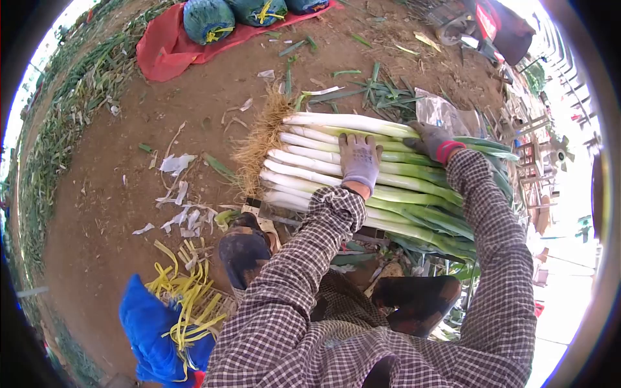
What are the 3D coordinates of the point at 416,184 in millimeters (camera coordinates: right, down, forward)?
(255, -26, 400)

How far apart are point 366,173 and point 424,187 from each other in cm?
15.6

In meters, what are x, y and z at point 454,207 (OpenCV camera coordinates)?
(0.359, 0.029, 0.371)

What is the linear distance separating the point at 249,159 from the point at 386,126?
334 mm

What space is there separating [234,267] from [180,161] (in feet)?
2.289

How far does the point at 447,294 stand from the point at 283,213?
561mm

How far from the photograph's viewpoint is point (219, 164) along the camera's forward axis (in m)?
0.810

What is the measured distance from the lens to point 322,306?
43.6 cm

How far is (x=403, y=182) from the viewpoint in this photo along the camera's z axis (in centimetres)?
40.8

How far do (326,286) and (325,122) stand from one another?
1.728 ft

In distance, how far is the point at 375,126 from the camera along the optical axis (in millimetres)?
438

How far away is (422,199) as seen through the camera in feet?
1.300

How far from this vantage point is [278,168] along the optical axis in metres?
0.450

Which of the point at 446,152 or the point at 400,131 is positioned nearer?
the point at 446,152

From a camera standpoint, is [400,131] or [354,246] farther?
[354,246]

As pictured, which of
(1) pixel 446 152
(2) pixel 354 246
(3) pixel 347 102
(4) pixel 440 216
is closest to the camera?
(1) pixel 446 152

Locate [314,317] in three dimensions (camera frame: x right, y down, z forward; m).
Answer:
(0.025, 0.282, 0.401)

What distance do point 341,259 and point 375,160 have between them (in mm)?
556

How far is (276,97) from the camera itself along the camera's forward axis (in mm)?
456

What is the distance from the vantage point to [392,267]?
781 mm

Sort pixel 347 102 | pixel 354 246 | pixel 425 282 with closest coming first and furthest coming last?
pixel 425 282, pixel 354 246, pixel 347 102

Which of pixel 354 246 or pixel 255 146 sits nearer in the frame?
pixel 255 146

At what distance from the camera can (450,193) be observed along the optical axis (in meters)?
0.376
